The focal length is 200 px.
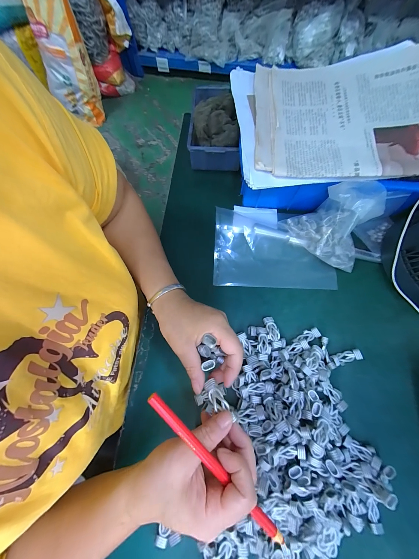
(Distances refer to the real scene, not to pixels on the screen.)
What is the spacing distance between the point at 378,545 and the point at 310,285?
33.1 centimetres

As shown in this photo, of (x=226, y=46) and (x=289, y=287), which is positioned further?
(x=226, y=46)

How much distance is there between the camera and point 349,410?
28.5cm

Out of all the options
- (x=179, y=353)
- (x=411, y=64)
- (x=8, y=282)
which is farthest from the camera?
(x=411, y=64)

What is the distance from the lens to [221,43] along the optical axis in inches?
54.01

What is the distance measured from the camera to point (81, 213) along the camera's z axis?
17.3 cm

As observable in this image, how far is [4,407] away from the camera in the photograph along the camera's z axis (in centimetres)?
13.4

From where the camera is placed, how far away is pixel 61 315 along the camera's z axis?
16.2 cm

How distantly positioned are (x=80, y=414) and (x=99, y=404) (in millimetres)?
25

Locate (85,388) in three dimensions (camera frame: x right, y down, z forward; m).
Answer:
(-0.120, 0.106, 0.198)

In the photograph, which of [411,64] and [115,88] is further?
[115,88]

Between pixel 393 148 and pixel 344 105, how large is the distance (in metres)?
0.093

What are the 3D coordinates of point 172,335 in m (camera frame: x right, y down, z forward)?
(-0.041, 0.063, 0.229)

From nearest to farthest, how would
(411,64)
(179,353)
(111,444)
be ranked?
(179,353) < (411,64) < (111,444)

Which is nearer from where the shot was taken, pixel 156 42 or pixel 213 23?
pixel 213 23

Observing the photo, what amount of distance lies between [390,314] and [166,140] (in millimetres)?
1648

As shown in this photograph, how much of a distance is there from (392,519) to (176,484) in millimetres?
304

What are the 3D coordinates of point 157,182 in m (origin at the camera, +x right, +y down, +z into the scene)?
(-0.335, -0.626, 1.326)

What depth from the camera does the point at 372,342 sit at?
0.316 meters

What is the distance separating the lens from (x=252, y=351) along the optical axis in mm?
292

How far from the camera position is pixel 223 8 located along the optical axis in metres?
1.281

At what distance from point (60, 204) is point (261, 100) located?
0.317 m

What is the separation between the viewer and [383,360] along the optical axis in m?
0.310
